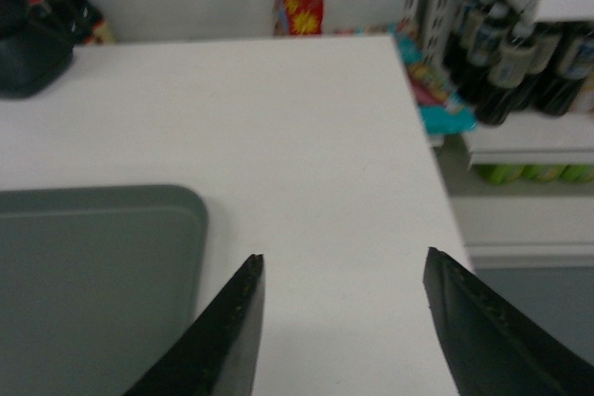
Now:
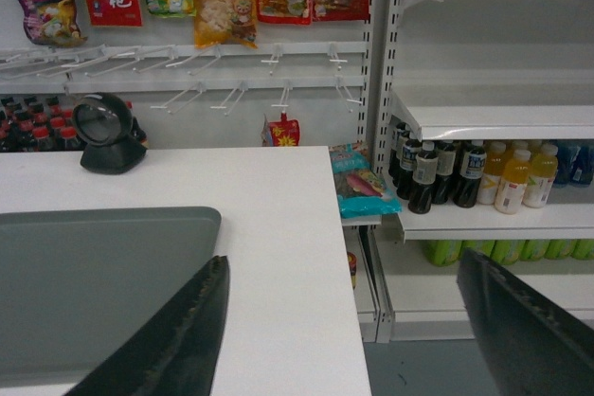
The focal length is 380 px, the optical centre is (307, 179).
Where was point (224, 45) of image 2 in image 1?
out of view
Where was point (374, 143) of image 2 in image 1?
[425, 22]
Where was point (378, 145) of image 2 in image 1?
[431, 25]
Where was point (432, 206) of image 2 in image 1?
[508, 115]
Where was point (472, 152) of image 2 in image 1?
[586, 37]
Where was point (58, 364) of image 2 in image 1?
out of view
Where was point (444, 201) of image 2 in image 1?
[524, 107]
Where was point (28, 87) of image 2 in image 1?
out of view
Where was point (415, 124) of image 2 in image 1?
out of view
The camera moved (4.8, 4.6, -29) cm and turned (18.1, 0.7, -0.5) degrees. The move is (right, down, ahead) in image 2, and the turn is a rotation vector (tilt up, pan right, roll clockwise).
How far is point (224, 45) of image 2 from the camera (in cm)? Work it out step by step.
In image 1: out of view, so can't triangulate
Estimated depth ≈ 105.4 cm
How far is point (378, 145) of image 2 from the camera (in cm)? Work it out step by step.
In image 1: (431, 25)
Lens distortion: small
With the camera's turn undone = (431, 25) rotated by (-18.1, -0.7, 0.5) degrees = (418, 154)
Parallax in x = 418 − 378 = 40 px
Pixels from centre = 418 − 307 = 111 px
Depth = (focal length × move right − pixels from centre × move ahead) ÷ parallax = (380 × 4.8 − 111 × (-29)) ÷ 40 = (1824 − (-3219)) ÷ 40 = 5043 ÷ 40 = 126.1 cm
